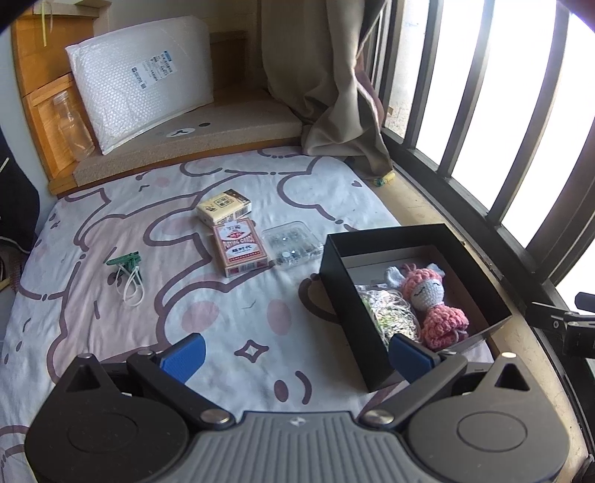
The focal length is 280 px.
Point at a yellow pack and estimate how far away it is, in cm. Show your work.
Pixel: (223, 206)
Opposite edges: (201, 219), (246, 197)
Apparent span = sqrt((246 - 201)**2 + (219 - 197)**2) = 50 px
True span ~ 8.0 cm
Distance from the camera = focal length * true span / apparent span = 280 * 8.0 / 50 = 44.8 cm
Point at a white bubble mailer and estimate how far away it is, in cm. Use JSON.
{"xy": [145, 80], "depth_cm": 49.3}
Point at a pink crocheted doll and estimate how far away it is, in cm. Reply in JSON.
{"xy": [433, 301], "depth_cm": 30.6}
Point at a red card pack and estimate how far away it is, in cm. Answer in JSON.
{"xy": [240, 245], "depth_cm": 37.2}
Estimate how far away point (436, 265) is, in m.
0.361
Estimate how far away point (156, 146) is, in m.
0.502
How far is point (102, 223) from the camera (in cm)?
42.1
